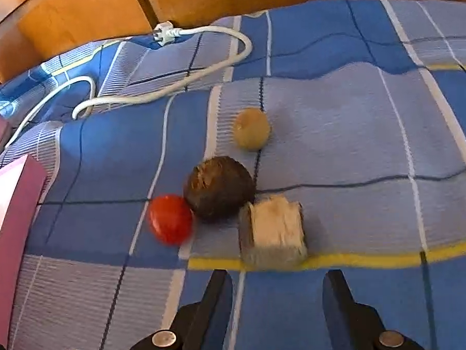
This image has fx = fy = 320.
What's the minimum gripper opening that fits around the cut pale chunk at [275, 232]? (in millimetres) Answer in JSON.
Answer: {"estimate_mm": 30}
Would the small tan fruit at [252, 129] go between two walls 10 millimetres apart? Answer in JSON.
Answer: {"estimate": false}
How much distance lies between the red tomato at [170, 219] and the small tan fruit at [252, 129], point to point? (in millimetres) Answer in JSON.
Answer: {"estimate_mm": 77}
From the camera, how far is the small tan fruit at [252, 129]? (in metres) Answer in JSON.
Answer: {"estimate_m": 0.201}
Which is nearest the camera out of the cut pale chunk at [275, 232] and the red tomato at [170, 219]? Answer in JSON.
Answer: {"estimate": "cut pale chunk"}
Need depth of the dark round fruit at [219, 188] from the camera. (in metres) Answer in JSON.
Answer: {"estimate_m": 0.172}
